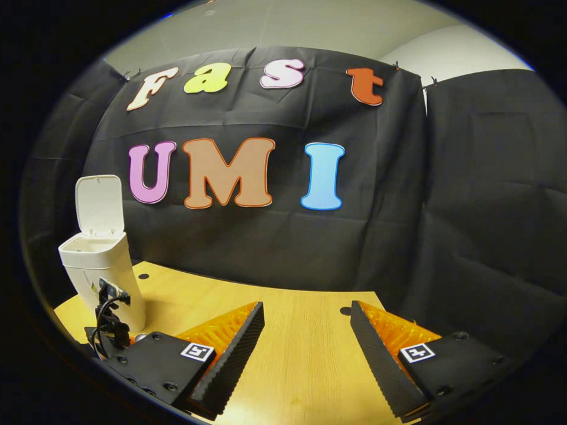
Input: Report the depth value at the spot at <255, 125>.
Options: 71.5 centimeters | 45.6 centimeters | 112.2 centimeters
Output: 71.5 centimeters
Input: Check whether the distance from the camera to the spot at <144, 166> is below 40 centimeters.
Options: No | Yes
Output: No
Input: Tell me how far into the scene the spot at <392, 287> sits, measured from the camera.
Options: 159.2 centimeters | 76.9 centimeters
Output: 76.9 centimeters
Input: From the camera, how far is the spot at <247, 147>?
Options: 109.0 centimeters | 72.3 centimeters | 164.5 centimeters | 248.1 centimeters
Output: 72.3 centimeters
